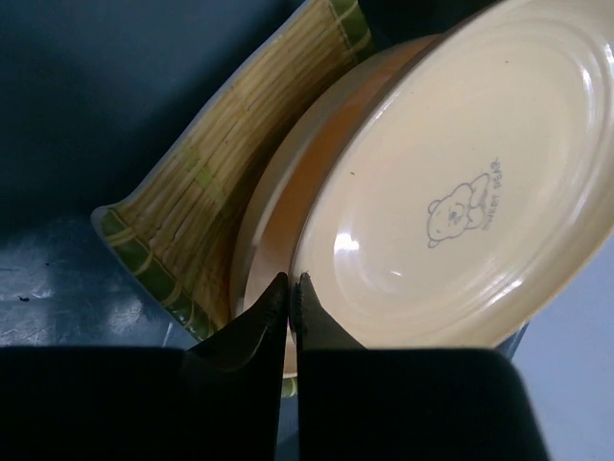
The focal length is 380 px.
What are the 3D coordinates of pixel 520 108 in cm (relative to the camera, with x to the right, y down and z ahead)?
(9.3, -5.5, 16.2)

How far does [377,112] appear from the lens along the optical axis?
116 millimetres

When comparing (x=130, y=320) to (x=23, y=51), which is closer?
(x=23, y=51)

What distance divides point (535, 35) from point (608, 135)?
0.287 ft

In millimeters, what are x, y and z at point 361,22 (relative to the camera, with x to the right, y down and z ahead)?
(22, -87, 154)

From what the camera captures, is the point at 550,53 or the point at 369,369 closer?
the point at 369,369

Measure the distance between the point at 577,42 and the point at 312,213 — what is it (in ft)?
0.427

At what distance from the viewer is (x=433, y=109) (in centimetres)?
13.7

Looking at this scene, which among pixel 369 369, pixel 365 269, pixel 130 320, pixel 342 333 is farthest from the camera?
pixel 365 269

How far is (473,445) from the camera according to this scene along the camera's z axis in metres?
0.029

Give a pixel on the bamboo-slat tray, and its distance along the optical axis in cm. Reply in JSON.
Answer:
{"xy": [217, 187], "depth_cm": 13.6}

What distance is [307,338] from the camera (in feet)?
0.270

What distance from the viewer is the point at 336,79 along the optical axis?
0.162 metres

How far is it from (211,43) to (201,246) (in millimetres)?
72

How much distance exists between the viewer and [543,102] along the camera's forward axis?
16.6 cm

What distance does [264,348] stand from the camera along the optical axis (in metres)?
0.079

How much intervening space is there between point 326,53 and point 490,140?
3.19 inches

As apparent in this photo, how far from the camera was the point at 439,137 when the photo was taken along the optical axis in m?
0.149
